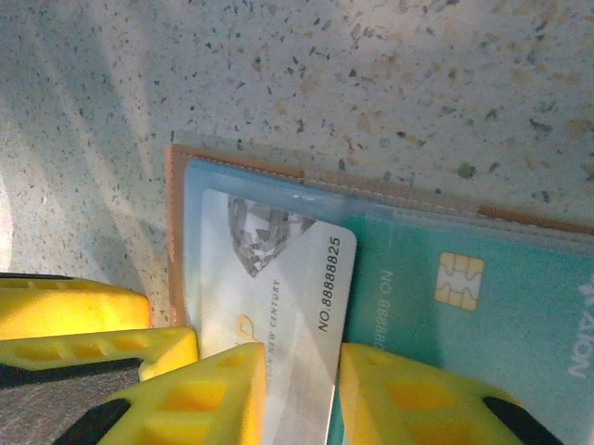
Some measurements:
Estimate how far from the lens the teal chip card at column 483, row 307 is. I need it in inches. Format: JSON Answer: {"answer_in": 2.9}
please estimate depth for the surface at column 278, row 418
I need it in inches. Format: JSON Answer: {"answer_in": 4.4}
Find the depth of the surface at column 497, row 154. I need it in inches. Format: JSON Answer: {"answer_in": 3.0}
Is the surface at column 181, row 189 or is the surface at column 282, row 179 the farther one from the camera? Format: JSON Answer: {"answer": "surface at column 181, row 189"}
